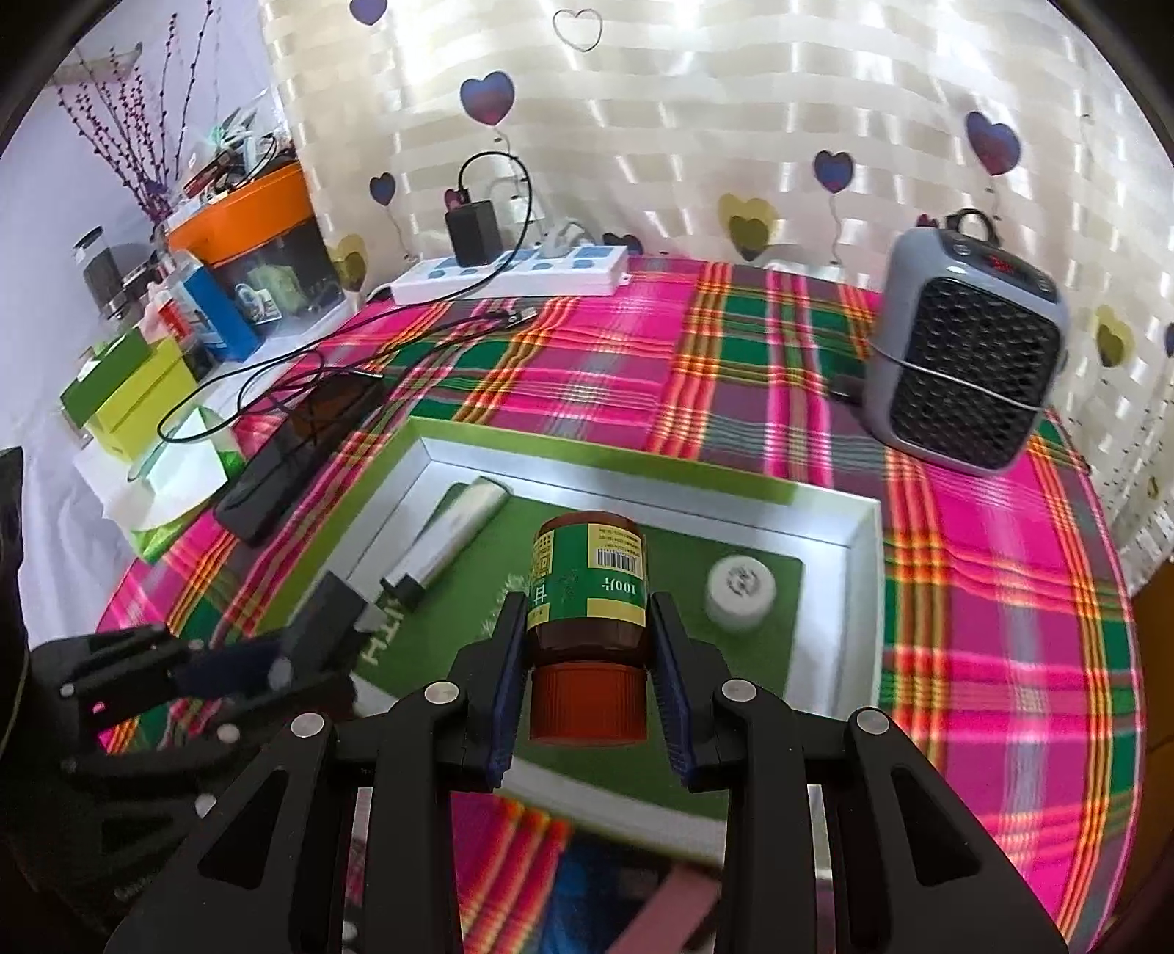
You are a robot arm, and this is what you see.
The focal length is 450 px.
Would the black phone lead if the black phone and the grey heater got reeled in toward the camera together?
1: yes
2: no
2: no
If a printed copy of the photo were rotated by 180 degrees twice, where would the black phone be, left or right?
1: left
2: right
1: left
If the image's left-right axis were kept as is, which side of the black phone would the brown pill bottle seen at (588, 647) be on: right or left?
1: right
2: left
1: right
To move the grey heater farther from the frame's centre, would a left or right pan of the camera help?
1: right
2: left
2: left
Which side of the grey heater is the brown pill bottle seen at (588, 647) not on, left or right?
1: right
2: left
1: right
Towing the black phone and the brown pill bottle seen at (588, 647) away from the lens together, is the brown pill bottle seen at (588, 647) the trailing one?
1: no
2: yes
2: yes
